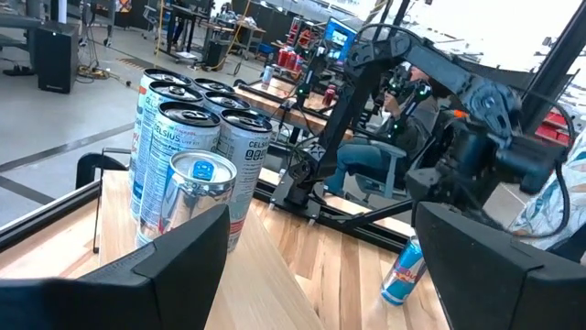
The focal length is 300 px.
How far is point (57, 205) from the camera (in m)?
0.504
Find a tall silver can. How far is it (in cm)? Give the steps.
Pixel: (202, 172)
Endpoints: (165, 189), (228, 200)
Span in pixels = sqrt((228 - 165)^2 + (200 - 189)^2) = 64 px
True span: about 4.9 cm
Distance from the camera = focal length * true span / span in pixels = 300 * 4.9 / 64 = 23.0 cm
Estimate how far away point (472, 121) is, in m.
0.460
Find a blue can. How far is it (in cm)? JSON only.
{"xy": [407, 269], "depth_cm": 54.9}
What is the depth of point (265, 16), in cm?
502.8
